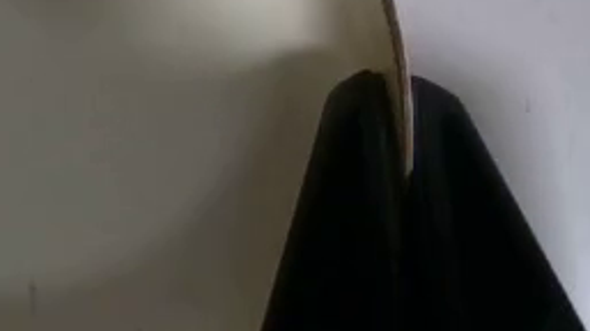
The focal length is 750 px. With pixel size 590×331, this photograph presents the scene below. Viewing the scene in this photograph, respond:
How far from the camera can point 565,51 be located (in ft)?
0.484

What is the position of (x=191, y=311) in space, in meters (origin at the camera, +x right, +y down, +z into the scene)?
(-0.021, 0.030, 0.162)

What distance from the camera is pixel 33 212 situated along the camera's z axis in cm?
16.9

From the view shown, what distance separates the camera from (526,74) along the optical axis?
14.9 cm

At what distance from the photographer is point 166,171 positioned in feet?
0.541

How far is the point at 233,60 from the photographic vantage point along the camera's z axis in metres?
0.157

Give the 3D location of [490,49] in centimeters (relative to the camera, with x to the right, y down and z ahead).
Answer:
(4.0, -2.4, 14.9)

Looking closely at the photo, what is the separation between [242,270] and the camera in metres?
0.159

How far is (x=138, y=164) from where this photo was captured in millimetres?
166

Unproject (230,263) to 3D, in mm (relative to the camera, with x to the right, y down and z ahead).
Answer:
(-13, 20, 160)

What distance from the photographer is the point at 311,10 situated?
0.473ft

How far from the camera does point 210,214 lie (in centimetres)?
16.3
